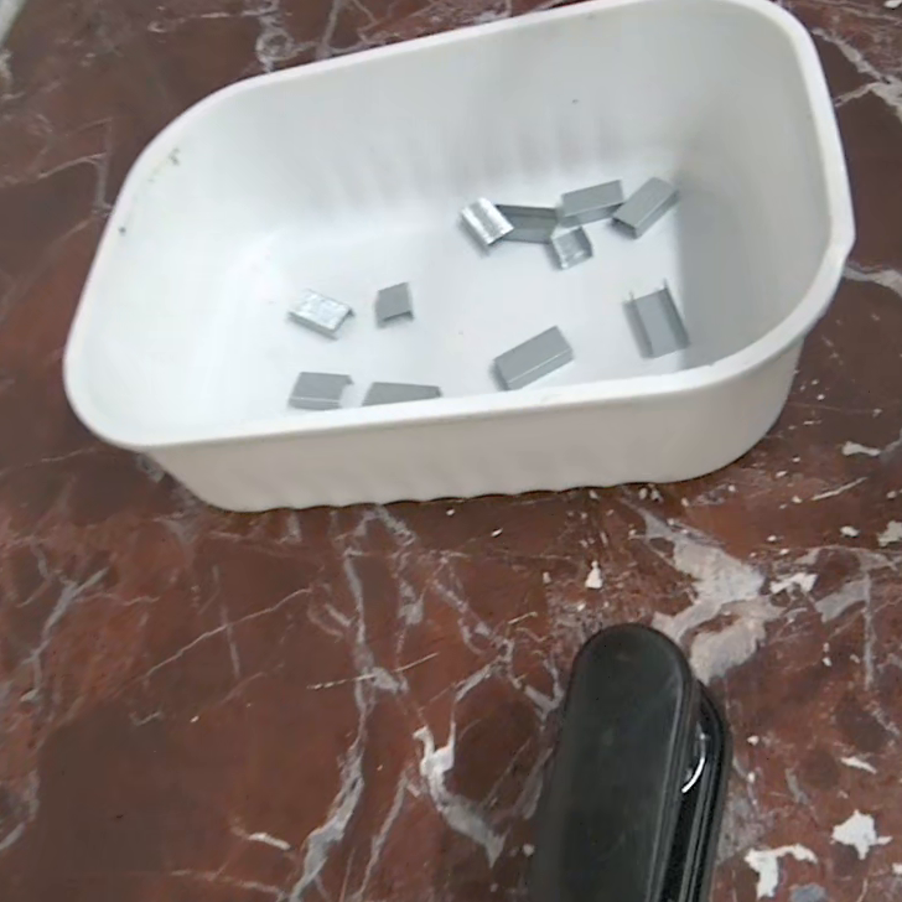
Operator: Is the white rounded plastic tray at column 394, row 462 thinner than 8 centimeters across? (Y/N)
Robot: N.
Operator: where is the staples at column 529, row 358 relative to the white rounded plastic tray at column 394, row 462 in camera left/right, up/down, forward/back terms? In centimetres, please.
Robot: 4.7 centimeters to the right; 3.6 centimeters up; 4.0 centimeters forward.
